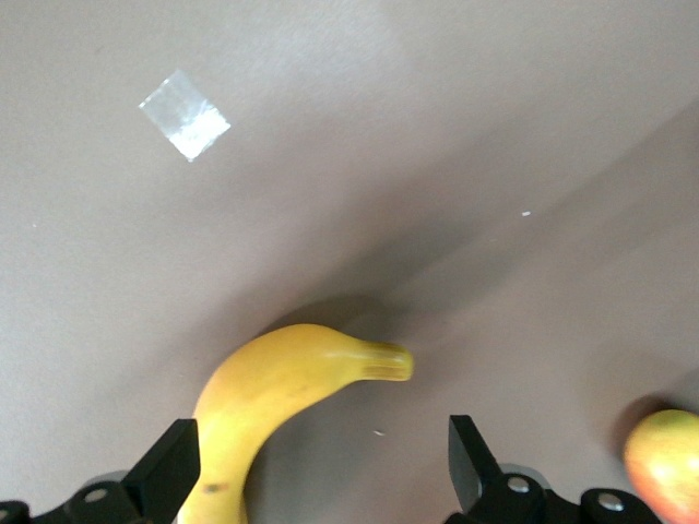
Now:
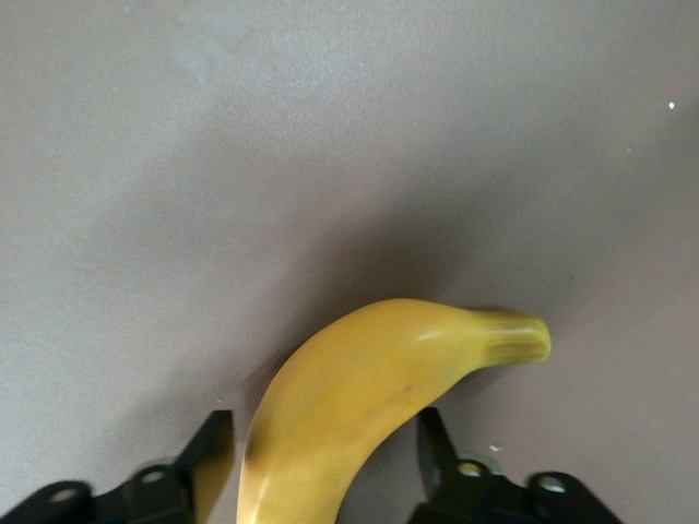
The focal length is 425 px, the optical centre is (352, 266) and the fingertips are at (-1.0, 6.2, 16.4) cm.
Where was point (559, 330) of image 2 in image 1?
[432, 357]
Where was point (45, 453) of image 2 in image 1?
[51, 396]
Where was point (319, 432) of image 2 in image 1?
[240, 410]
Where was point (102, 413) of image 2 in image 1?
[95, 374]
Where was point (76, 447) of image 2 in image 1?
[74, 394]
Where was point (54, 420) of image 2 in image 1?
[60, 374]
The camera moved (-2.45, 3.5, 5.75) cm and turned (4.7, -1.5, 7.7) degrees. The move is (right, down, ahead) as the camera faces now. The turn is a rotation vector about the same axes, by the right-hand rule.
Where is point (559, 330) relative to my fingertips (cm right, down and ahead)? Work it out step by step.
In image 1: (432, 357)
Lens distortion: small
Corrected for the turn = (432, 357) rotated by (-4.7, 1.5, -7.7) degrees = (459, 382)
Parallax in x = 459 - 559 = -100 px
Pixels from centre = 459 - 352 = 107 px
Depth = (focal length * move right - pixels from centre * move ahead) / parallax = (425 * (-2.45) - 107 * 5.75) / (-100) = (-1041.25 - 615.25) / (-100) = -1656.5 / (-100) = 16.6 cm
Right of the camera = (x - centre x) * depth / focal length = (559 - 352) * 16.6 / 425 = 8.1 cm
Down from the camera = (y - centre y) * depth / focal length = (330 - 266) * 16.6 / 425 = 2.5 cm
Offset = (right, down, depth) - fingertips = (8.1, 2.5, 16.6) - (-1.0, 6.2, 16.4) = (9.1, -3.7, 0.2) cm
If I closed now, would that point be between the fingertips? no
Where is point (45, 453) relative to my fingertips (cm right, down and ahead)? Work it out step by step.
In image 1: (51, 396)
Lens distortion: small
Corrected for the turn = (51, 396) rotated by (-4.7, 1.5, -7.7) degrees = (81, 472)
Parallax in x = 81 - 45 = 36 px
Pixels from centre = 81 - 352 = -271 px
Depth = (focal length * move right - pixels from centre * move ahead) / parallax = (425 * (-2.45) - (-271) * 5.75) / 36 = (-1041.25 - (-1558.25)) / 36 = 517 / 36 = 14.4 cm
Right of the camera = (x - centre x) * depth / focal length = (45 - 352) * 14.4 / 425 = -10.4 cm
Down from the camera = (y - centre y) * depth / focal length = (453 - 266) * 14.4 / 425 = 6.3 cm
Offset = (right, down, depth) - fingertips = (-10.4, 6.3, 14.4) - (-1.0, 6.2, 16.4) = (-9.4, 0.1, -2.0) cm
If I closed now, would that point be between the fingertips? no
